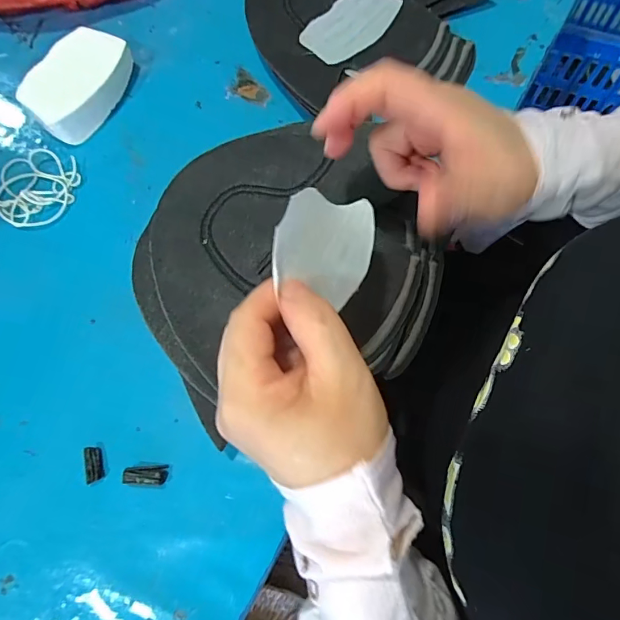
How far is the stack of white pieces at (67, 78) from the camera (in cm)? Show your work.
Edge pixels: (124, 40), (42, 126)
True size ≈ 10.1 cm
Apparent size = √((124 - 42)² + (126 - 40)²) = 119 px
Focal length ≈ 440 px
Distance from the camera = focal length × true size / apparent size = 440 × 10.1 / 119 = 37.3 cm
